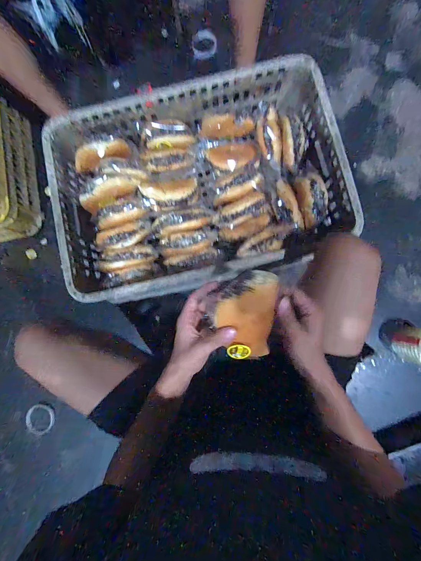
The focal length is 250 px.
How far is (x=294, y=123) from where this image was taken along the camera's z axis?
54.8 centimetres

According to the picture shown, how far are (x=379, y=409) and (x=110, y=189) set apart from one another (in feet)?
2.941

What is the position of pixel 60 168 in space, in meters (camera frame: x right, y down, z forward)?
(-0.336, -0.252, 0.550)

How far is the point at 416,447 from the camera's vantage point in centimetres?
65.7

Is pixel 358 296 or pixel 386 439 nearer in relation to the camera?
pixel 358 296

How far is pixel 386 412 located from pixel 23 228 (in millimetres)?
1198

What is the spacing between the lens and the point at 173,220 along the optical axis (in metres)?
0.552

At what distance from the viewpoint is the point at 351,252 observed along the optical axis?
0.456 metres

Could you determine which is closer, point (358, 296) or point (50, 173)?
point (358, 296)

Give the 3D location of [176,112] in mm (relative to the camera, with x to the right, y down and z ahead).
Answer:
(-77, -389, 565)

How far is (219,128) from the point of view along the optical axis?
58.2 centimetres

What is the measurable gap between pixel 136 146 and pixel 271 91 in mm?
343

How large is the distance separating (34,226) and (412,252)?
3.806 ft

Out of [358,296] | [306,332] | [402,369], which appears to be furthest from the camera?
[402,369]

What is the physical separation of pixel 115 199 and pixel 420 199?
881 millimetres

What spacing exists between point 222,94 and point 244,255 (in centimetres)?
37.3

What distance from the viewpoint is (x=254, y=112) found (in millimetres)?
619

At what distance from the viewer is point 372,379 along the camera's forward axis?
2.227 ft

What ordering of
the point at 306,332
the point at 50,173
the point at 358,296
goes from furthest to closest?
1. the point at 50,173
2. the point at 358,296
3. the point at 306,332

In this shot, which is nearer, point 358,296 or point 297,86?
point 358,296

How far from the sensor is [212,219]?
0.584 m

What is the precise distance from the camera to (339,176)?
0.514m

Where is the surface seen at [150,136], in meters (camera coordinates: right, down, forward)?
(-0.143, -0.339, 0.579)
